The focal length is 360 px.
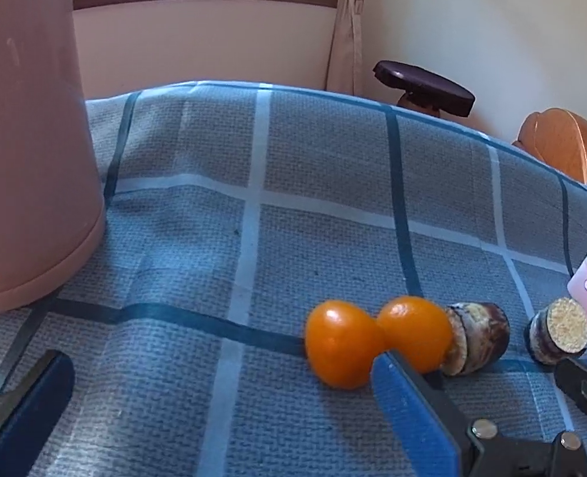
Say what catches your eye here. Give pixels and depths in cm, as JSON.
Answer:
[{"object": "dark cut stub", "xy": [476, 337], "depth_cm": 15.2}]

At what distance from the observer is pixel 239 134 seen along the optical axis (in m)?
0.245

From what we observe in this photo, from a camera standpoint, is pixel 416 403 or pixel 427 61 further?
pixel 427 61

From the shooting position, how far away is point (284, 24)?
1566mm

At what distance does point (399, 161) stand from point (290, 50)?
1720mm

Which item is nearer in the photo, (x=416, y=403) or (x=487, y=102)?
(x=416, y=403)

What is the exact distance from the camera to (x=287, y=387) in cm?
14.7

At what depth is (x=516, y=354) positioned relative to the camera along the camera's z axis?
190 millimetres

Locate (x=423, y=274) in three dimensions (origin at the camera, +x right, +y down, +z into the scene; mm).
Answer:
(86, 22, 225)

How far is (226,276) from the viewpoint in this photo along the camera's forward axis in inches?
7.14

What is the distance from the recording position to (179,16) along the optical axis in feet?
3.305

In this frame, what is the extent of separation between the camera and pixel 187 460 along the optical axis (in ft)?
0.352

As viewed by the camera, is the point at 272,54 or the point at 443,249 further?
the point at 272,54

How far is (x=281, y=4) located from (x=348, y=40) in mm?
693

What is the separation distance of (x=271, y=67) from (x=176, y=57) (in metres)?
0.658

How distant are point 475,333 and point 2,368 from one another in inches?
8.65

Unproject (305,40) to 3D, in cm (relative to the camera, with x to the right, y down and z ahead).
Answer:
(11.3, -110.1, 180.7)

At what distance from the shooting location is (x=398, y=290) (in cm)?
21.0
